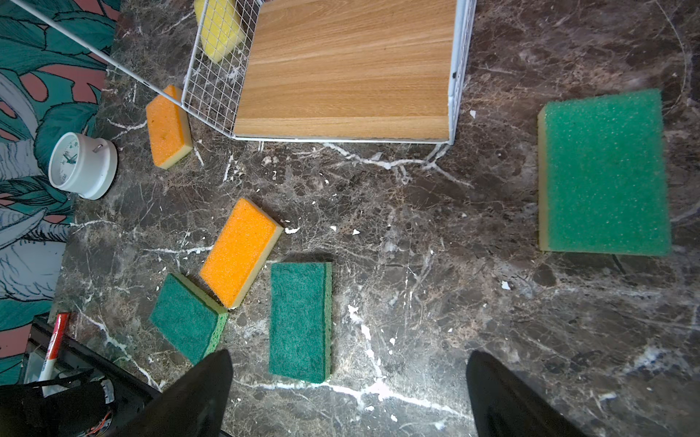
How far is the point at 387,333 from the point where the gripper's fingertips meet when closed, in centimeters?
17.1

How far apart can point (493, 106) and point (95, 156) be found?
0.642 metres

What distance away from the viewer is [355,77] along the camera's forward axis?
29.1cm

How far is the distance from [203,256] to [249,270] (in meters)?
0.108

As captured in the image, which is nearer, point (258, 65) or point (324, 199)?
point (324, 199)

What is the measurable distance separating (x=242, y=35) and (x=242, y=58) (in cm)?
3.1

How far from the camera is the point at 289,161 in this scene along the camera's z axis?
1.072 feet

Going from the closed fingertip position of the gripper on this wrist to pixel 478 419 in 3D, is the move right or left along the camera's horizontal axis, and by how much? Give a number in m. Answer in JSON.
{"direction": "right", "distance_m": 0.046}

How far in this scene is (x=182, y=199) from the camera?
1.297 feet

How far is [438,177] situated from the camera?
0.833ft

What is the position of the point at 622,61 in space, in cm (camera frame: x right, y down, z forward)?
(23.7, -13.1, 21.1)

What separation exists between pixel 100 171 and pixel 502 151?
651mm

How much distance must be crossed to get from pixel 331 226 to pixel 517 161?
197 mm

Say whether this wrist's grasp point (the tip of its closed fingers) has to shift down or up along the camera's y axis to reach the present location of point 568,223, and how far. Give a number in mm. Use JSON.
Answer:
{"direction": "up", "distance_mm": 52}

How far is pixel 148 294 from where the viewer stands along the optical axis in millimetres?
398

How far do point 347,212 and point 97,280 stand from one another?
0.507 metres

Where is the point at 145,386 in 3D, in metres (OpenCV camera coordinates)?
(-0.305, 0.229, 0.371)

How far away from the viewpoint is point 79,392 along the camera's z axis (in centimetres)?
35.6

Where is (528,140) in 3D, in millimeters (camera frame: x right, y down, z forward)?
(170, -74, 228)

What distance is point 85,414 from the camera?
34.9cm

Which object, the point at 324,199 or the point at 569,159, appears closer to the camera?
the point at 569,159

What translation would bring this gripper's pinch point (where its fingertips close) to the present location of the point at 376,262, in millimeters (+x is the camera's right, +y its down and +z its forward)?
(32, -13, 171)

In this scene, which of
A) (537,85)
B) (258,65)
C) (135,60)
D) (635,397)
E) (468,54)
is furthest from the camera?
(135,60)

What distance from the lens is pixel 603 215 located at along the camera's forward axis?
0.188m

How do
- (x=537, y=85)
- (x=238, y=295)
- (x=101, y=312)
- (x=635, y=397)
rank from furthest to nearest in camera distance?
(x=101, y=312)
(x=238, y=295)
(x=537, y=85)
(x=635, y=397)

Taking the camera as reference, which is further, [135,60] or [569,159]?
[135,60]

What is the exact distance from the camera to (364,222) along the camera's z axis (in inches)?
10.91
